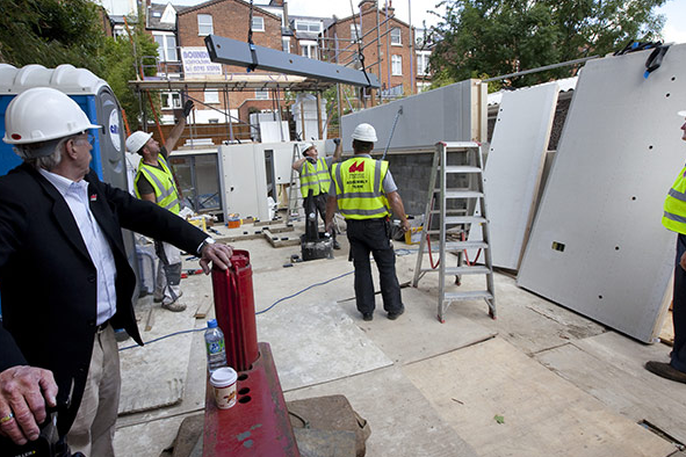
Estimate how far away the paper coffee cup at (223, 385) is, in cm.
155.3
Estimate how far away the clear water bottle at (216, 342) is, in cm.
178.6
